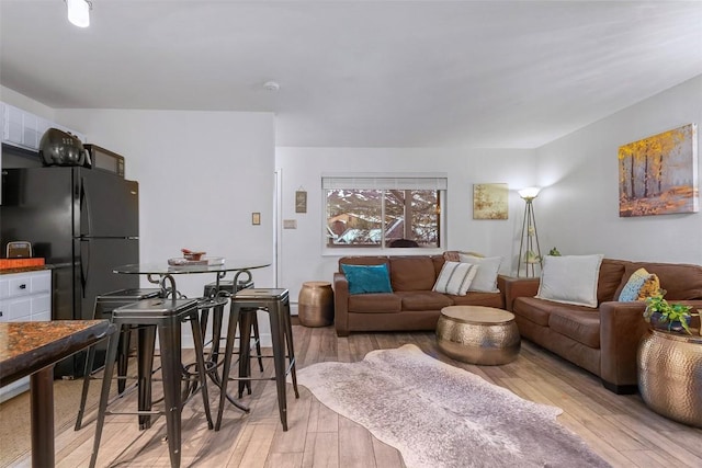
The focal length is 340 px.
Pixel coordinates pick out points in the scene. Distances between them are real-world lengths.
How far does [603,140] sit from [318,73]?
3202 mm

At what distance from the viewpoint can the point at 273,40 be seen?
7.36ft

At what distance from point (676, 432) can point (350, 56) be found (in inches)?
120

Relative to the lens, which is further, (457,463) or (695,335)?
(695,335)

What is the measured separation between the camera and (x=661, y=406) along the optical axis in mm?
2068

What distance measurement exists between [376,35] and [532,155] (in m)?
3.85

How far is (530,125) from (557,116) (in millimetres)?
326

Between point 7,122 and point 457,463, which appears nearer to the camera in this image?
point 457,463

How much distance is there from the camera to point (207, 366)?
2355 mm

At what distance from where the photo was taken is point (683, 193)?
2.85 m

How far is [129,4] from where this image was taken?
190 centimetres

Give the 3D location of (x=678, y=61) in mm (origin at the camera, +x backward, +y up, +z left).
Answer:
(-2545, 1273, -2420)

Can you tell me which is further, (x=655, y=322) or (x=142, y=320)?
(x=655, y=322)

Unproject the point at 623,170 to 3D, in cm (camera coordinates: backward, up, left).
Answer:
(-346, 64, -274)

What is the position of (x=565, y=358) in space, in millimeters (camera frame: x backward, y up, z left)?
(-2943, -1069, -1833)

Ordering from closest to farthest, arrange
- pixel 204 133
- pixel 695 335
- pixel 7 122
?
pixel 695 335
pixel 7 122
pixel 204 133

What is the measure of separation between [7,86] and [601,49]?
4.62 meters

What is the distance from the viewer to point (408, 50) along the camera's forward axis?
2.38m

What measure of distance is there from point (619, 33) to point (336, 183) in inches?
135

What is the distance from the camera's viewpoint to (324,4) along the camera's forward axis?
1.91 meters

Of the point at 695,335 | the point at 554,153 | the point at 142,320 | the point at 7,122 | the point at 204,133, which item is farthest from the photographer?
the point at 554,153

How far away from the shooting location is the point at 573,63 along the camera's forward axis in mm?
2555

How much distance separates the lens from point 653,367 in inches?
82.3
